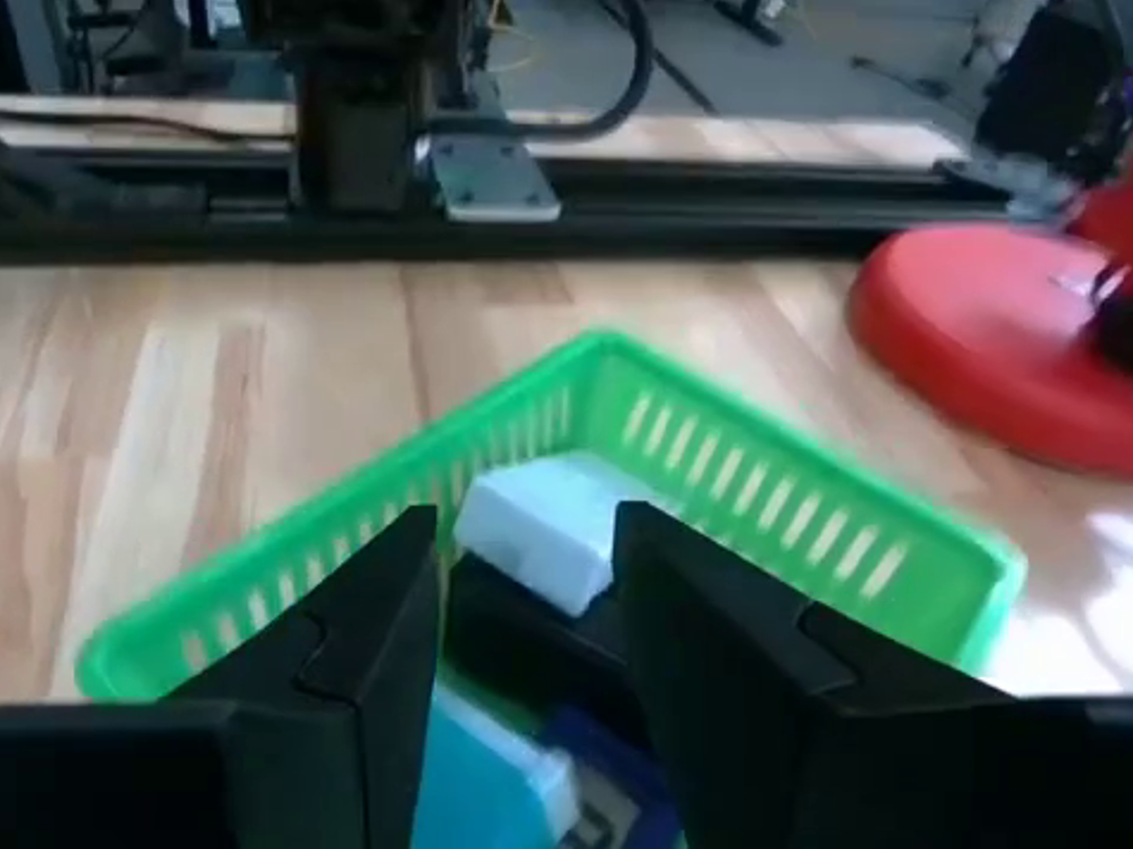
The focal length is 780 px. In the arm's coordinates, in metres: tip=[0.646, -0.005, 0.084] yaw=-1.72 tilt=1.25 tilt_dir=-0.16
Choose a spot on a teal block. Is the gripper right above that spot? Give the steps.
Teal block: pixel (480, 752)
Where the gripper would land: (523, 739)
Error right in the picture ≈ -0.009 m
Error up in the picture ≈ -0.003 m
Picture right, in the arm's axes = (cos(yaw), sin(yaw)) = (cos(-1.72), sin(-1.72)) = (-0.149, -0.989)
Picture up, in the arm's axes = (-sin(yaw), cos(yaw)) = (0.989, -0.149)
Move = error right × picture right + error up × picture up = -0.009 × (-0.149, -0.989) + (-0.003) × (0.989, -0.149) = (-0.002, 0.009) m
Target = tip + move = (0.646, -0.005) + (-0.002, 0.009) = (0.644, 0.004) m
Length of the move = √((-0.002)² + 0.009²) = 0.009 m
Lined up (within 0.02 m)? 0.009 < 0.02, so yes
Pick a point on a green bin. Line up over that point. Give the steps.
Green bin: pixel (738, 502)
Where the gripper would land: (523, 739)
Error right in the picture ≈ 0.060 m
Error up in the picture ≈ 0.072 m
Picture right, in the arm's axes = (cos(yaw), sin(yaw)) = (cos(-1.72), sin(-1.72)) = (-0.149, -0.989)
Picture up, in the arm's axes = (-sin(yaw), cos(yaw)) = (0.989, -0.149)
Move = error right × picture right + error up × picture up = 0.060 × (-0.149, -0.989) + 0.072 × (0.989, -0.149) = (0.062, -0.070) m
Target = tip + move = (0.646, -0.005) + (0.062, -0.070) = (0.708, -0.075) m
Length of the move = √(0.062² + (-0.070)²) = 0.094 m
Already lined up (within 0.02 m)? 0.094 ≥ 0.02, so no
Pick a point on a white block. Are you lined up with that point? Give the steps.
White block: pixel (542, 528)
Where the gripper would land: (523, 739)
Error right in the picture ≈ 0.005 m
Error up in the picture ≈ 0.041 m
Picture right, in the arm's axes = (cos(yaw), sin(yaw)) = (cos(-1.72), sin(-1.72)) = (-0.149, -0.989)
Picture up, in the arm's axes = (-sin(yaw), cos(yaw)) = (0.989, -0.149)
Move = error right × picture right + error up × picture up = 0.005 × (-0.149, -0.989) + 0.041 × (0.989, -0.149) = (0.040, -0.011) m
Target = tip + move = (0.646, -0.005) + (0.040, -0.011) = (0.686, -0.016) m
Length of the move = √(0.040² + (-0.011)²) = 0.041 m
Lined up (within 0.02 m)? 0.041 ≥ 0.02, so no
